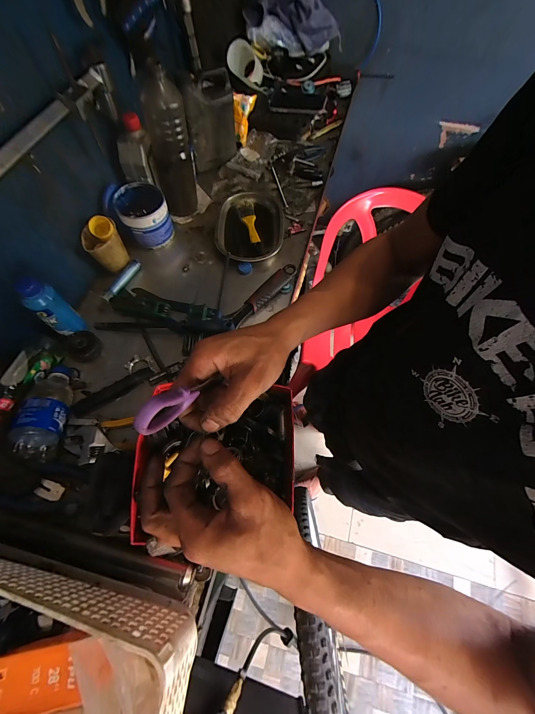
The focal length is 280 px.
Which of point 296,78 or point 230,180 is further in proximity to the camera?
point 296,78

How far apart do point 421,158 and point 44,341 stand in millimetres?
1380

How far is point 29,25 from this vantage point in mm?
365

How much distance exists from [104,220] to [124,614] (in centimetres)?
60.2

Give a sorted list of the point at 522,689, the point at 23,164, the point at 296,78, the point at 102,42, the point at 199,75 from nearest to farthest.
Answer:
the point at 522,689 → the point at 23,164 → the point at 102,42 → the point at 199,75 → the point at 296,78

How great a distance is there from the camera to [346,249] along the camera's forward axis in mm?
1323

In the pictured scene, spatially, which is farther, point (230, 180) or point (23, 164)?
point (230, 180)

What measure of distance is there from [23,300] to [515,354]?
0.591 meters

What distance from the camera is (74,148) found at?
1.560 feet

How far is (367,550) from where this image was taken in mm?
1169

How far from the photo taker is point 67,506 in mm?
399

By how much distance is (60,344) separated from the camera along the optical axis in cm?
50.4

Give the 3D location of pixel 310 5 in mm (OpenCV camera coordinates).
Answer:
(118, -964, 771)

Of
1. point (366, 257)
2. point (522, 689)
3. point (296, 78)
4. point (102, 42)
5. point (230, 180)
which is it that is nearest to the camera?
point (522, 689)

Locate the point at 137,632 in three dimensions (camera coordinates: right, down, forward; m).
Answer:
(-0.106, 0.225, 0.230)

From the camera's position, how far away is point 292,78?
828 millimetres

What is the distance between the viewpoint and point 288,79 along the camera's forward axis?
82.9cm

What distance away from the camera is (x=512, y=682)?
21.6 cm

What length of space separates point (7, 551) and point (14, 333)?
0.314 metres

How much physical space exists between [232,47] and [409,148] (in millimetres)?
712

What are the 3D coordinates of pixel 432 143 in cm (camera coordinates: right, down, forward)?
(61.9, -80.1, 105.7)

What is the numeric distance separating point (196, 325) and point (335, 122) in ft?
2.648

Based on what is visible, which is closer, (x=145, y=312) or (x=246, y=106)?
(x=145, y=312)
